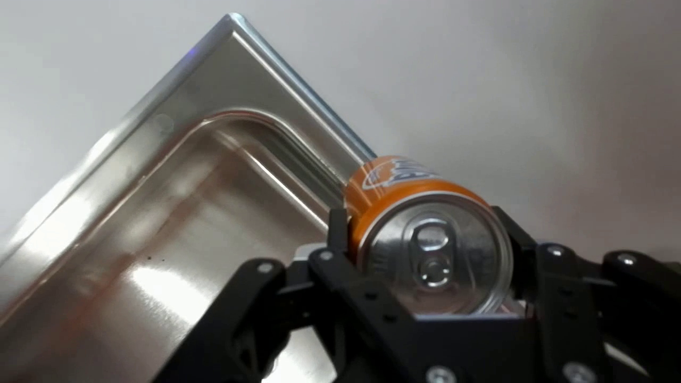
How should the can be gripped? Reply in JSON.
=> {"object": "can", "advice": "Grip the sides gently so the thin metal doesn't dent, and keep clear of the pull tab."}
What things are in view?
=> A drink can, a metal tray, a black gripper and a pale surface.
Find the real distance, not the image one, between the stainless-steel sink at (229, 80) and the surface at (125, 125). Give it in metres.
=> Straight line: 0.068 m.
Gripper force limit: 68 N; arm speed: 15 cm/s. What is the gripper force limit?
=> 68 N
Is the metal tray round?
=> No, it has straight sides.
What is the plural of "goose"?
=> Geese
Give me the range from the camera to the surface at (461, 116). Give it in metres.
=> Roughly 0.297 m from the viewpoint.
